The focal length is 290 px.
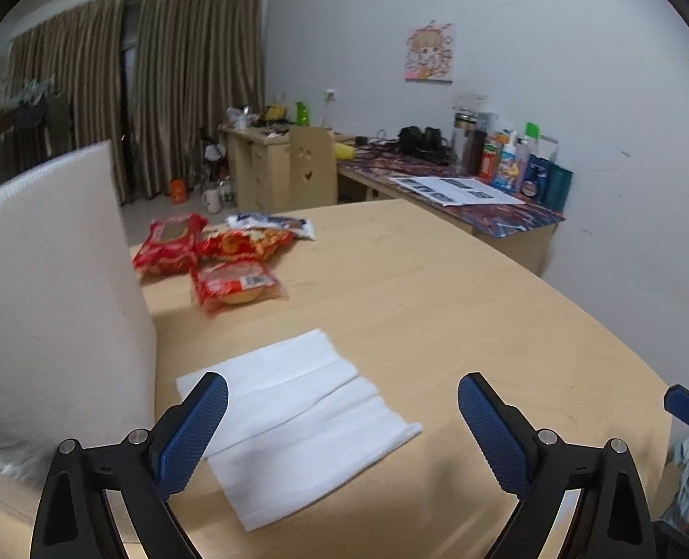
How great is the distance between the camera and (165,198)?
8.908 feet

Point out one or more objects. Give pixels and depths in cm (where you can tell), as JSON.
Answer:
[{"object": "folded white paper towel", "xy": [293, 403], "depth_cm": 16.6}, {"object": "tall white foam box", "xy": [42, 303]}, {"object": "wooden table", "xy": [435, 322], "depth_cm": 25.1}, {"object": "cluttered desk", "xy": [459, 195], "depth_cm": 62.4}]

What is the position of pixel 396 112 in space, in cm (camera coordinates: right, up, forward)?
(25.9, 84.1, 127.9)

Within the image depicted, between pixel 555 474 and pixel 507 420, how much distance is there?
0.03m

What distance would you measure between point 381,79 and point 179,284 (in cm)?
152.8

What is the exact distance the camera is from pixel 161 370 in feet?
0.58

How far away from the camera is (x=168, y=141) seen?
2507 millimetres

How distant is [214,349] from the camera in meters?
0.20

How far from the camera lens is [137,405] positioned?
11.6 cm

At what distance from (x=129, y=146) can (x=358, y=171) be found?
10.802 feet

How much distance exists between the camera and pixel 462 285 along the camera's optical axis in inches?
12.09

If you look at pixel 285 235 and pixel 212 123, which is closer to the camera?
pixel 285 235

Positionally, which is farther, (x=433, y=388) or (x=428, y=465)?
(x=433, y=388)

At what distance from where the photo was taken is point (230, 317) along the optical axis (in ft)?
0.77

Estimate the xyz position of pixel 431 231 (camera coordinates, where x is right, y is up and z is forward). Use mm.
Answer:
(133, 75, 431)

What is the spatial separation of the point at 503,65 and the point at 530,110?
212mm

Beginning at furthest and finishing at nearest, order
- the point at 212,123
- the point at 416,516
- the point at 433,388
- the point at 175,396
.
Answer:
the point at 212,123 → the point at 433,388 → the point at 175,396 → the point at 416,516

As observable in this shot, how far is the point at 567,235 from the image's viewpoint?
75.3 centimetres
